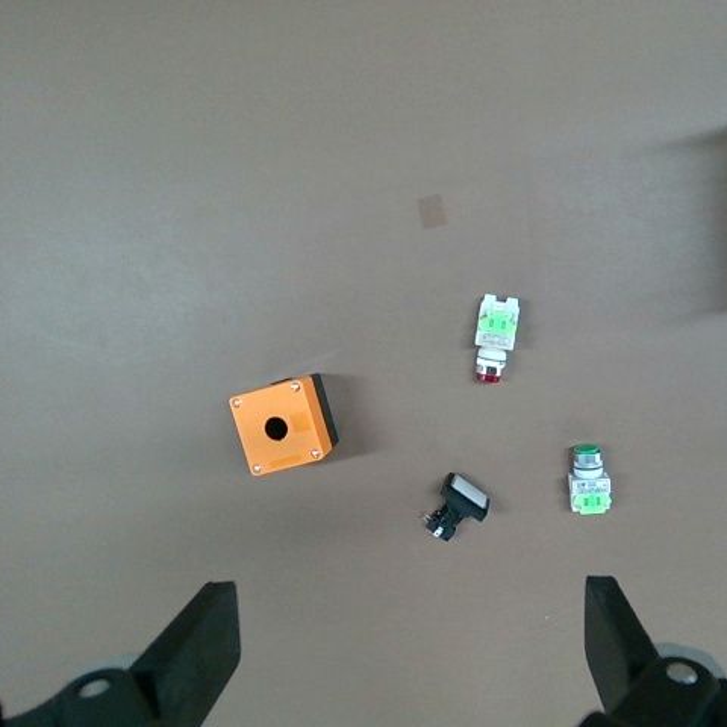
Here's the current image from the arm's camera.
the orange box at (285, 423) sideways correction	left by 14.5 centimetres
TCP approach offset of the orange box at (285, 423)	37.5 centimetres
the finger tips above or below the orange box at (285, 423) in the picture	below
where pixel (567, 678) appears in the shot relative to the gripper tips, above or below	below
